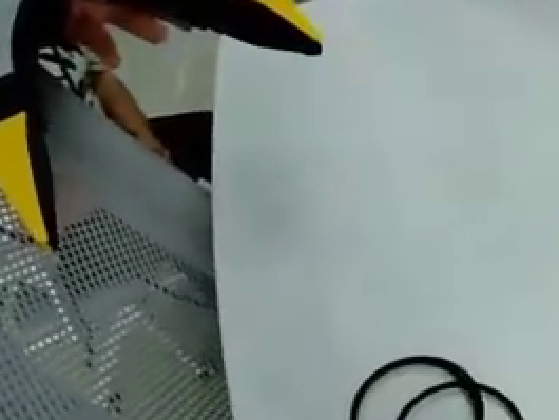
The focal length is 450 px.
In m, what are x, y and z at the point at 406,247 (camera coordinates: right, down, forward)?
(0.052, 0.016, 0.180)

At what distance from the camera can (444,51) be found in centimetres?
29.4

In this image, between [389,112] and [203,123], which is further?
[203,123]

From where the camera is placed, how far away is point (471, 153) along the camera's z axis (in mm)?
206

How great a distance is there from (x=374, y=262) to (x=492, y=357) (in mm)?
64

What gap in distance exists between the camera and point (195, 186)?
279 mm

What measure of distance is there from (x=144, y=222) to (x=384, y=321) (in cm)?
13.9

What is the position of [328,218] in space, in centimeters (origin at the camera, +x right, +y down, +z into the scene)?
(2.3, 0.4, 21.0)

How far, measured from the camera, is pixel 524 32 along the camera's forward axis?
284mm

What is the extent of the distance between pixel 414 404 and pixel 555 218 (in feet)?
0.325

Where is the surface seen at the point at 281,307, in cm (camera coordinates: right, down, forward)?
(0.0, 4.0, 18.3)

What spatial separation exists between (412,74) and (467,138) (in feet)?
0.278

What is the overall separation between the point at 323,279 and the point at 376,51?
212 millimetres

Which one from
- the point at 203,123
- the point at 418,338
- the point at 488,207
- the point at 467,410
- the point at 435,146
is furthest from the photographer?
the point at 203,123

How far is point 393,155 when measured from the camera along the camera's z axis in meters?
0.225

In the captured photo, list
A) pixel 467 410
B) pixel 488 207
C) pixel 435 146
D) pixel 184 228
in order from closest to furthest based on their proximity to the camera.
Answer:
pixel 467 410, pixel 488 207, pixel 435 146, pixel 184 228

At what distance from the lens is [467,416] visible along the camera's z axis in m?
0.122

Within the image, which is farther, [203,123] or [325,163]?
[203,123]

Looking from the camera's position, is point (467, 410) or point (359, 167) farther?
point (359, 167)

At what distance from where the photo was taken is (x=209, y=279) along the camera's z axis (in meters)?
0.238

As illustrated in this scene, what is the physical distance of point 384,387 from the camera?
141 mm

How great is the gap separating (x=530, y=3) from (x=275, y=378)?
1.215 ft

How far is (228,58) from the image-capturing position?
0.425m
